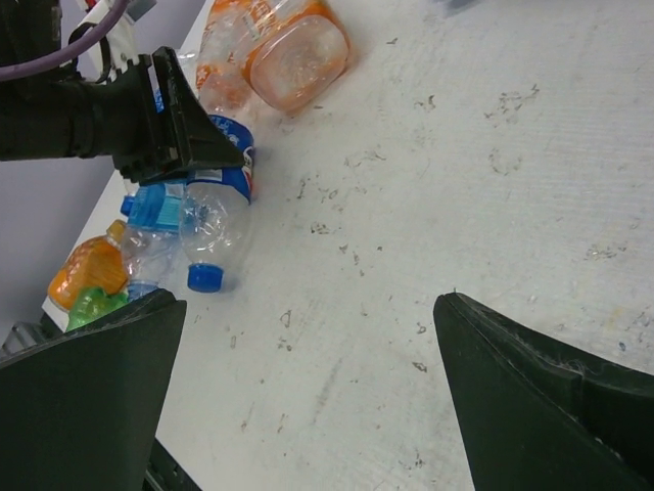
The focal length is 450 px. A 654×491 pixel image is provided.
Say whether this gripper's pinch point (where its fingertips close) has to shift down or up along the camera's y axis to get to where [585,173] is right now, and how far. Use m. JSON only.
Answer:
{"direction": "up", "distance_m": 0.061}

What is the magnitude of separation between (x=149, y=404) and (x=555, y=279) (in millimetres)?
221

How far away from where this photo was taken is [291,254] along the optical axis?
383 mm

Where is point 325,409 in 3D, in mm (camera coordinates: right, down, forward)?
(-1, 112, 304)

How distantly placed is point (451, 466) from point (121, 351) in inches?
8.16

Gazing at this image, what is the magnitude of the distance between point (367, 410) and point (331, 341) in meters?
0.06

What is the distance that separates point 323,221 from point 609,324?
0.713ft

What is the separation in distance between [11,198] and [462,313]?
71.5cm

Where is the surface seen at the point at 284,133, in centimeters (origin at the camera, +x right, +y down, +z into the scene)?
(-4.4, -11.6, 45.8)

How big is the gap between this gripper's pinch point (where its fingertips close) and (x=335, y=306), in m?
0.19

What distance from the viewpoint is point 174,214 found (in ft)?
1.58

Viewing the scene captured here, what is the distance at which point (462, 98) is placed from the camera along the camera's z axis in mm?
340

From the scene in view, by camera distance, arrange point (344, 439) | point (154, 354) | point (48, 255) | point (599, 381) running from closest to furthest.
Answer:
point (599, 381), point (154, 354), point (344, 439), point (48, 255)

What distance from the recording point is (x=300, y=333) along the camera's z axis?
342 millimetres

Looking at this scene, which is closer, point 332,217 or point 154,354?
point 154,354

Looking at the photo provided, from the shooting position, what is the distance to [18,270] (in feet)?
2.16

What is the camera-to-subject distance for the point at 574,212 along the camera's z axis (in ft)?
0.85

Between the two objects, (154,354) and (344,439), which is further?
(344,439)

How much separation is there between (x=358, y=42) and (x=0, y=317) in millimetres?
646

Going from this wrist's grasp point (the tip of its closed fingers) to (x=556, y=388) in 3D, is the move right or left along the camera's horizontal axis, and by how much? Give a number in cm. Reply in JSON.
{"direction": "right", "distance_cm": 4.6}

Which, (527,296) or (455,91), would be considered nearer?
(527,296)

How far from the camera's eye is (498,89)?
0.32m

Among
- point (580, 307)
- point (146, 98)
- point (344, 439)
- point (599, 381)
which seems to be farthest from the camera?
point (146, 98)

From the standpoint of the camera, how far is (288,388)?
329mm

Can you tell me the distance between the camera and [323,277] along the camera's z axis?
0.35 metres

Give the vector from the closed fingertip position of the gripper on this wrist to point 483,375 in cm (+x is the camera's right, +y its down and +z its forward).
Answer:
(4.5, 1.4, -4.0)

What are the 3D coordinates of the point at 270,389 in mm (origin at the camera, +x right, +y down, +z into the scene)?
(-44, 110, 339)
